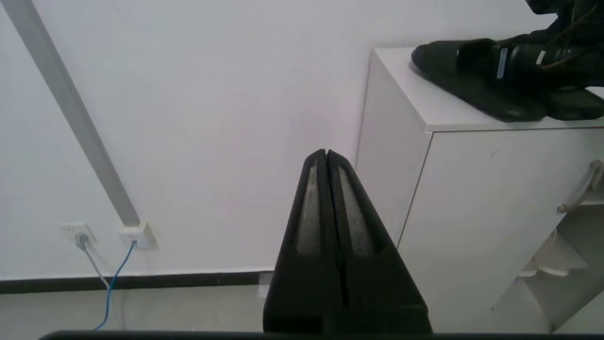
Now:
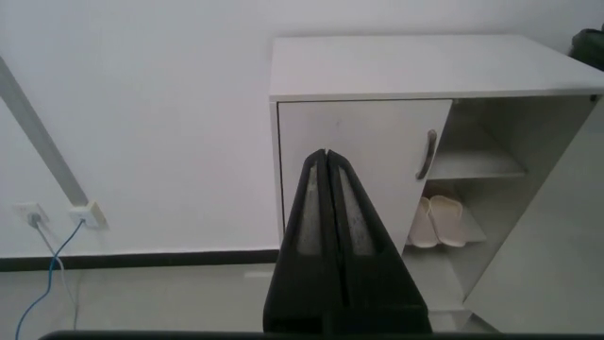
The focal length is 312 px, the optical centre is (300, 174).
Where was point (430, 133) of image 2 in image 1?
[595, 164]
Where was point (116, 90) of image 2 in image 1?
[186, 105]
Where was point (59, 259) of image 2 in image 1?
[103, 279]
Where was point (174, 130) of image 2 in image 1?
[243, 147]
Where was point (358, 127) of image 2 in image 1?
[515, 158]
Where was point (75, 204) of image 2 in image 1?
[127, 224]
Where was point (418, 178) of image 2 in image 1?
[561, 211]
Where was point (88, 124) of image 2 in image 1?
[151, 141]
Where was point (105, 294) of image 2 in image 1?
[152, 317]
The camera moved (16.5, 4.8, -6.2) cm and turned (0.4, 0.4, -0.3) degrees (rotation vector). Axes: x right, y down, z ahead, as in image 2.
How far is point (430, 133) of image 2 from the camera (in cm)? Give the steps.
In image 1: (595, 164)
Lens distortion: small
With the camera's turn undone = (595, 164) rotated by (-0.4, -0.4, 0.3) degrees = (591, 168)
Disparity in x = 591 - 430 = 161 px
Pixels from centre = 591 - 300 = 291 px
Depth = (focal length * move right - pixels from centre * move ahead) / disparity = (312 * 16.5 - 291 * (-6.2)) / 161 = (5148 - (-1804.2)) / 161 = 6952.2 / 161 = 43.2 cm
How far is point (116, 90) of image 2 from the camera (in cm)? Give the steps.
In image 1: (186, 105)
Lens distortion: small
With the camera's turn undone = (186, 105) rotated by (-0.4, -0.4, 0.3) degrees = (184, 107)
Disparity in x = 184 - 116 = 68 px
Pixels from centre = 184 - 300 = -116 px
Depth = (focal length * move right - pixels from centre * move ahead) / disparity = (312 * 16.5 - (-116) * (-6.2)) / 68 = (5148 - 719.2) / 68 = 4428.8 / 68 = 65.1 cm
